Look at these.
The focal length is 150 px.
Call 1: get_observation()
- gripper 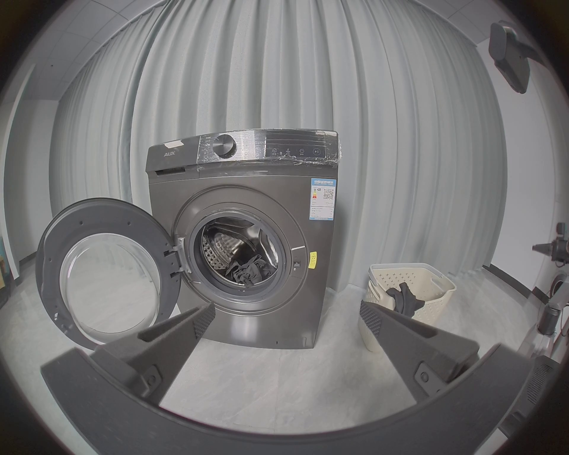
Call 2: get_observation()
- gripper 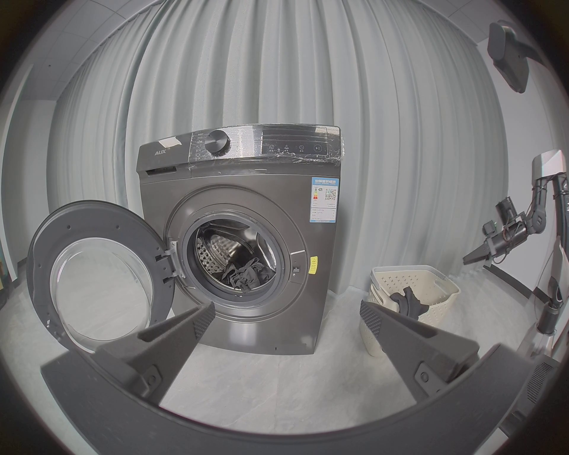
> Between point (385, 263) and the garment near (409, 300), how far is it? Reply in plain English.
approx 578 mm
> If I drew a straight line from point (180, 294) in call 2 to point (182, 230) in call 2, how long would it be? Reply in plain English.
The distance is about 251 mm.
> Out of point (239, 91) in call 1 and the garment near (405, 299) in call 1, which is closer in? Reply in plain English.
The garment near (405, 299) in call 1, by the look of it.
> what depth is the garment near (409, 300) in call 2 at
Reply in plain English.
The camera is 370 mm from the garment near (409, 300) in call 2.
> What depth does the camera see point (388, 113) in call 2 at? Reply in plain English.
620 mm or so.
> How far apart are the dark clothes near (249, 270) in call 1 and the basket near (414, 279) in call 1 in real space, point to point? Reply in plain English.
Somewhere around 841 mm.
